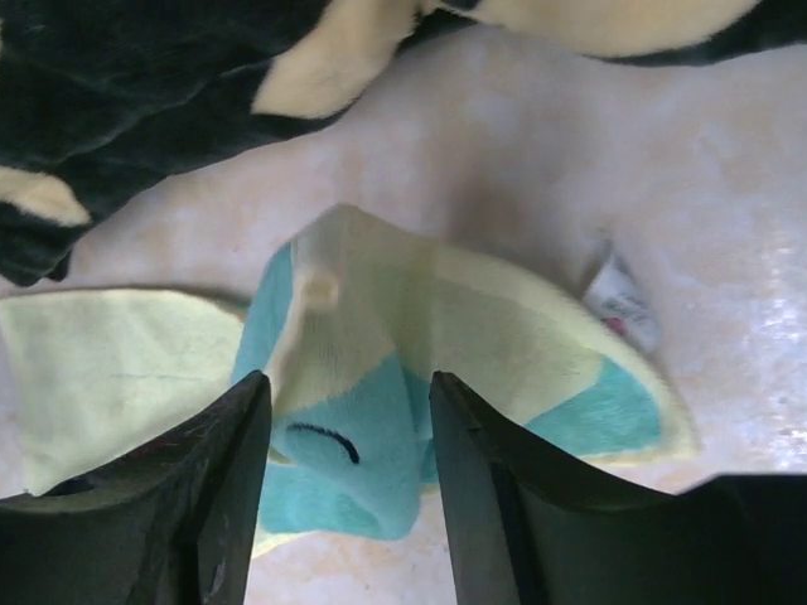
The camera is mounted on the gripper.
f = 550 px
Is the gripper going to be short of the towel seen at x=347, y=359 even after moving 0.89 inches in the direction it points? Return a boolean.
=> False
